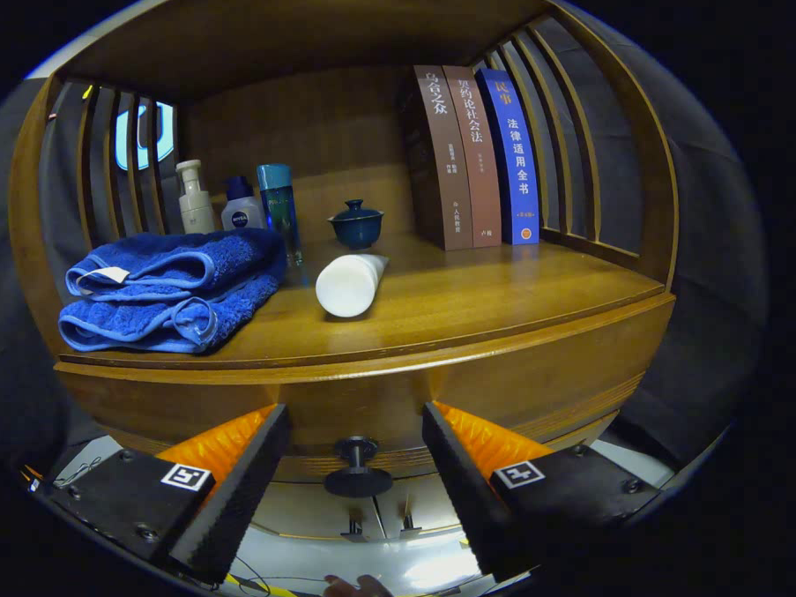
1. If you swept your gaze across the photo from one side edge to the other, which edge, left or right, should you start from to reach the small white-and-blue bottle seen at <241, 207> as late as possible?
A) left
B) right
B
2. Compared with panning left, does panning the camera right carry more or less chance of the cream pump bottle seen at <194, 198> blocking the middle of the view?
A) less
B) more
A
3. If the two objects were actually the same size, which would look smaller in the image, the cream pump bottle seen at <194, 198> or the white tube?
A) the cream pump bottle
B) the white tube
A
4. To look directly at the small white-and-blue bottle seen at <241, 207>, should a person facing the camera head-on turn left or right?
A) right
B) left
A
5. From the camera's spot, on which side of the white tube should I tell someone to look for the cream pump bottle seen at <194, 198>, left or right?
A) left
B) right
A
